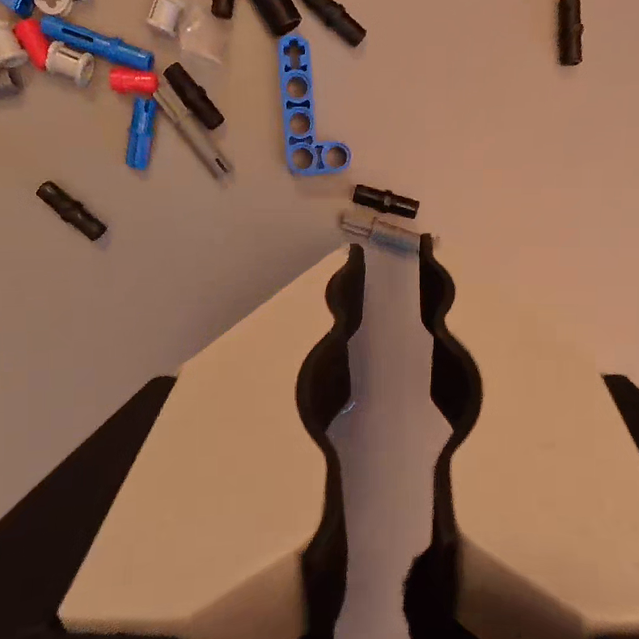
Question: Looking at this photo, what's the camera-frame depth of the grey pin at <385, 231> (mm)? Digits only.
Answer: 158

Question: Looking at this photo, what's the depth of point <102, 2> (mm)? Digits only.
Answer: 155

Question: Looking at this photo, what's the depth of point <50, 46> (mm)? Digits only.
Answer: 151

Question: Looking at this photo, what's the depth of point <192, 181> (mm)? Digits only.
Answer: 161

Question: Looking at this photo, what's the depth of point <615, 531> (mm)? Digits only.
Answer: 69

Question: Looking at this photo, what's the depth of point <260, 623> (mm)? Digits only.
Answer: 69

